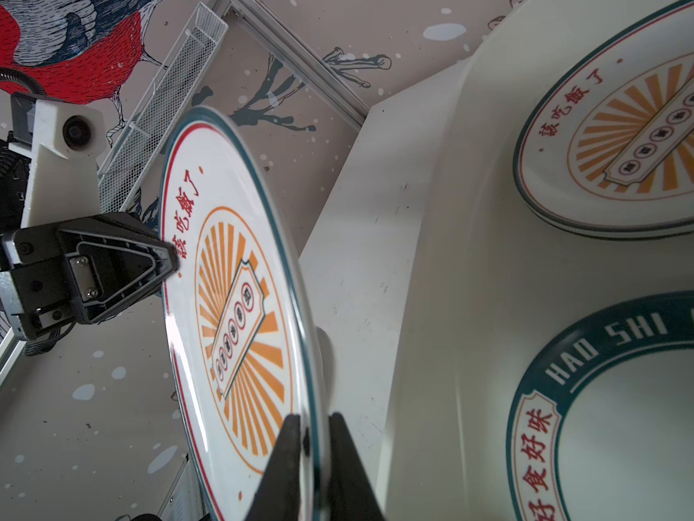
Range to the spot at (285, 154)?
26.7 in
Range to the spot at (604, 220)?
9.3 in
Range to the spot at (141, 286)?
7.8 in
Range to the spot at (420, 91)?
21.9 in
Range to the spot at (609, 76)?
11.1 in
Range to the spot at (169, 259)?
7.4 in
